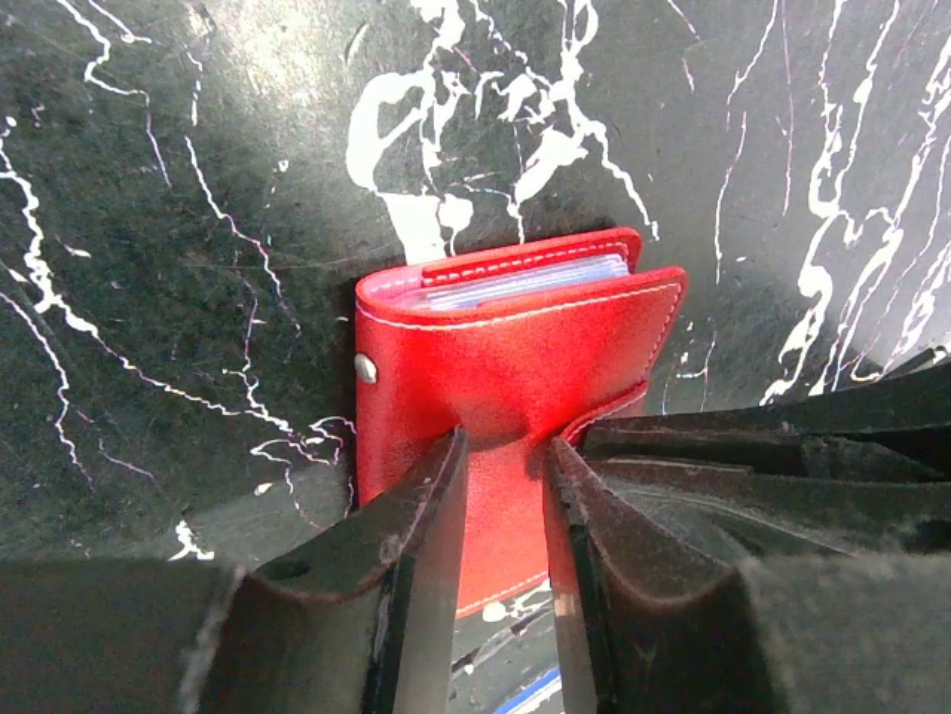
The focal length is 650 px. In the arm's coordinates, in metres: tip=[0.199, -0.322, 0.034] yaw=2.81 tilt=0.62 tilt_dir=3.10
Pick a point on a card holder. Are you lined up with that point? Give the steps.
Card holder: pixel (516, 350)
Going straight down, the gripper lands at: (493, 432)
Offset right in the picture ≈ 0.006 m
Offset up in the picture ≈ 0.023 m
Picture right, in the arm's axes = (cos(yaw), sin(yaw)) = (cos(2.81), sin(2.81)) = (-0.946, 0.326)
Picture up, in the arm's axes = (-sin(yaw), cos(yaw)) = (-0.326, -0.946)
Move = offset right · picture right + offset up · picture up = 0.006 · (-0.946, 0.326) + 0.023 · (-0.326, -0.946) = (-0.013, -0.020) m
Target = tip + move = (0.199, -0.322) + (-0.013, -0.020) = (0.186, -0.342) m
Distance to move = √((-0.013)² + (-0.020)²) = 0.024 m
Lined up (within 0.02 m)? 0.024 ≥ 0.02, so no
